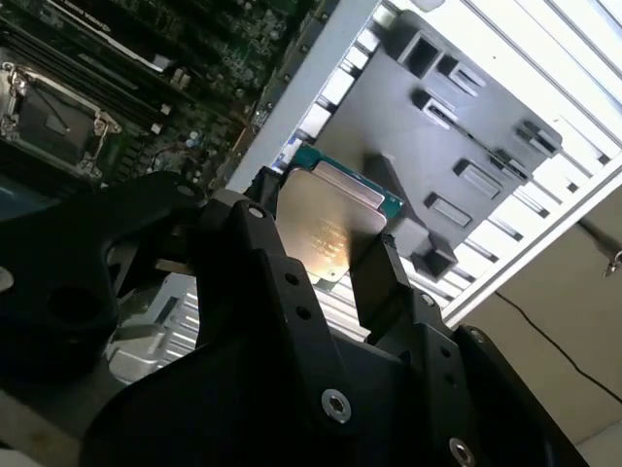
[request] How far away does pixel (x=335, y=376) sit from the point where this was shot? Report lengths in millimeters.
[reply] 67 millimeters
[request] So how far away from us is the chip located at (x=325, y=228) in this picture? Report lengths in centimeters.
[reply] 14.5 centimeters
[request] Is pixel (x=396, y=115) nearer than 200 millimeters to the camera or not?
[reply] No
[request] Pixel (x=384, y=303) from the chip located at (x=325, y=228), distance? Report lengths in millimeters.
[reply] 36 millimeters
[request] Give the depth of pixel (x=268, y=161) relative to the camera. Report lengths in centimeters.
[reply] 22.4 centimeters
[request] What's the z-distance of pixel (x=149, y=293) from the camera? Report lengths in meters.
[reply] 0.345 meters
